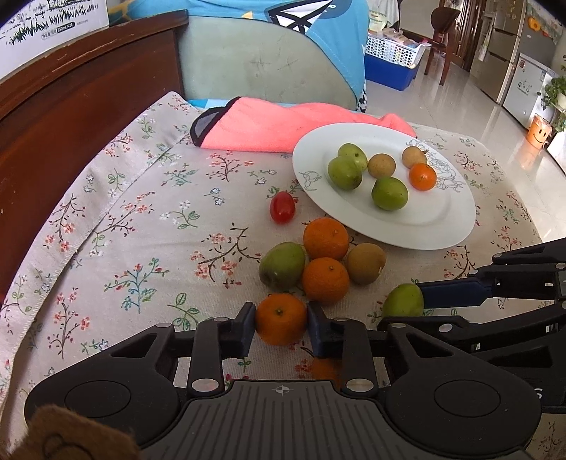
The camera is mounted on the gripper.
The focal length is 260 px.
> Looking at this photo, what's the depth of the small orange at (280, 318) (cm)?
approximately 13.6cm
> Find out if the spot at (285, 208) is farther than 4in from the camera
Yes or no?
yes
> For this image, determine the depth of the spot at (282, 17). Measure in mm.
approximately 285mm
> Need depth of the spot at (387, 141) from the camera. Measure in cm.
approximately 29.7cm
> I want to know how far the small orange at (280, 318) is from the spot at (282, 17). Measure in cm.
approximately 40.7cm
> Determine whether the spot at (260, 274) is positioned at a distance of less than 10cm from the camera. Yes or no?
no
